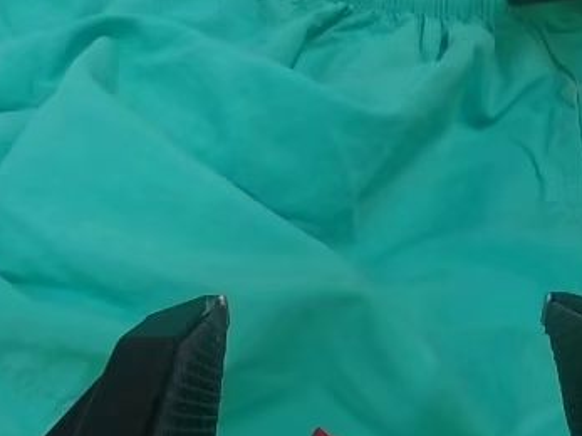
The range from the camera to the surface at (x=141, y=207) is 7 inches.
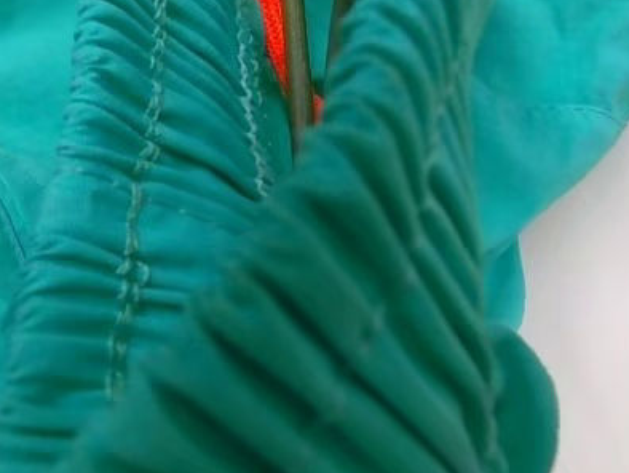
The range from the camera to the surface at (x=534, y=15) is 6 inches.
